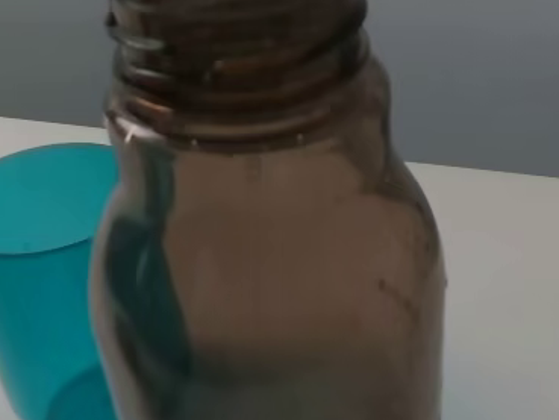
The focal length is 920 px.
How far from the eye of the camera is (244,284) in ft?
0.471

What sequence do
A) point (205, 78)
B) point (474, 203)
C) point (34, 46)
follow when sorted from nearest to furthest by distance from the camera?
point (205, 78)
point (474, 203)
point (34, 46)

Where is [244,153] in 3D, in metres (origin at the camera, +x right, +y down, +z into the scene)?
(-0.005, -0.008, 0.135)

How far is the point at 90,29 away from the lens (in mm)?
676

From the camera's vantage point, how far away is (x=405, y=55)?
1.955 feet

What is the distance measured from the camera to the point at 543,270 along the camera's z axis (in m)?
0.412

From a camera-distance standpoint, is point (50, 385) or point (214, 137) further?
point (50, 385)

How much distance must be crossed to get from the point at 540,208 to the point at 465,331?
4.15 inches

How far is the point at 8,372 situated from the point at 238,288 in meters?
0.204

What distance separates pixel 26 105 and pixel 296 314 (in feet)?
2.061

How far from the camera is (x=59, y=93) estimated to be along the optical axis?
0.719 meters

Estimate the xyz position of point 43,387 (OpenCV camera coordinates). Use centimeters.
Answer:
(-8.0, 6.1, 32.2)

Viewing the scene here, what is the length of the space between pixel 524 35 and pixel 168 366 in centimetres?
45.4

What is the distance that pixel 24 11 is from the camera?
679mm

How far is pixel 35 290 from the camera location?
298 mm

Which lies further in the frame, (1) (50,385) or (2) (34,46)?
(2) (34,46)

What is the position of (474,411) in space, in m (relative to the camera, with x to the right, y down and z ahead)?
(0.074, 0.076, 0.345)

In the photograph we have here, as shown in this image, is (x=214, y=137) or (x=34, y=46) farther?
(x=34, y=46)

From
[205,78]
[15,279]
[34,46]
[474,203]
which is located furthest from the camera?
[34,46]

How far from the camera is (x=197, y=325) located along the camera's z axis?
0.147m

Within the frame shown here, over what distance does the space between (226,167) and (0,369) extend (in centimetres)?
21.8

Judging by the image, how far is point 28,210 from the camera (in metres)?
0.351

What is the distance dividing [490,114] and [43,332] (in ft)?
1.216
